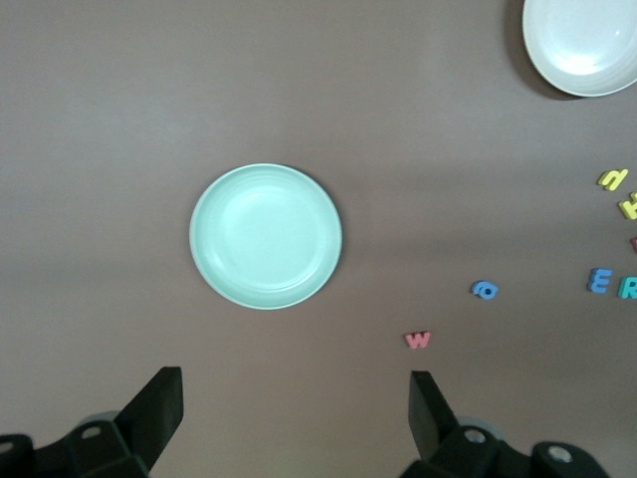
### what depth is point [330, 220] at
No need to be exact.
The estimated depth of point [330, 220] from the camera is 52 cm.

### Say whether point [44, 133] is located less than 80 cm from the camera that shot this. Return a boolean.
true

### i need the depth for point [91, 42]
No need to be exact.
The camera sees point [91, 42] at a depth of 47 cm.

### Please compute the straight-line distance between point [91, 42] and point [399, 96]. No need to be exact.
In the real scene, point [91, 42] and point [399, 96] are separated by 39 cm, point to point.

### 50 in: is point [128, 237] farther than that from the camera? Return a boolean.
false

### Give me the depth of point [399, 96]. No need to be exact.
In camera coordinates, point [399, 96] has a depth of 51 cm.

